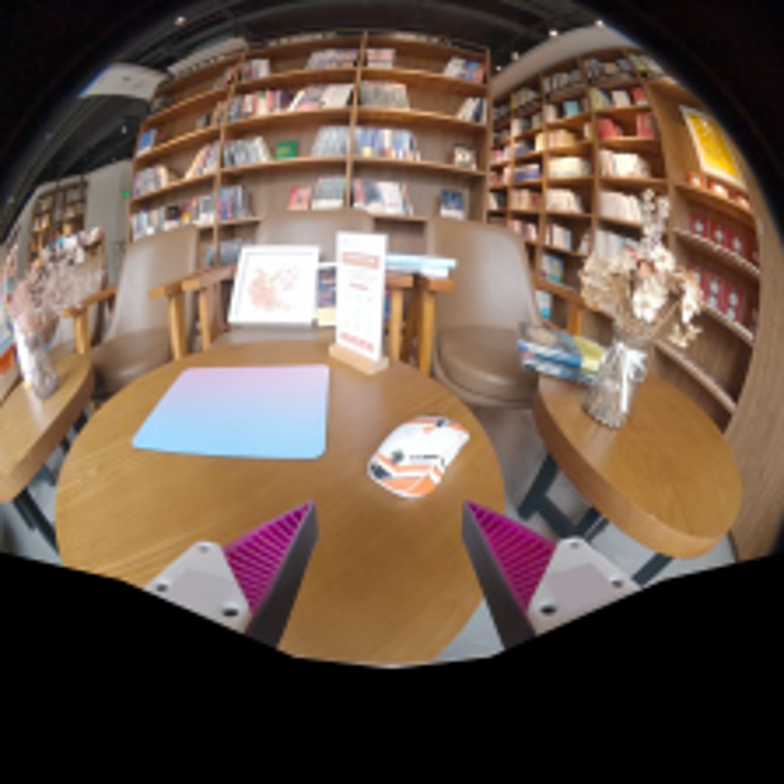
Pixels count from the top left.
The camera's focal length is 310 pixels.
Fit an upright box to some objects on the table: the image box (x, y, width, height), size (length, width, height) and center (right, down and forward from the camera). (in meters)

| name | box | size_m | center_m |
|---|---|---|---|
| orange and white mouse | [368, 416, 101, 81] | [0.108, 0.055, 0.040] | [0.033, 0.063, 0.302] |

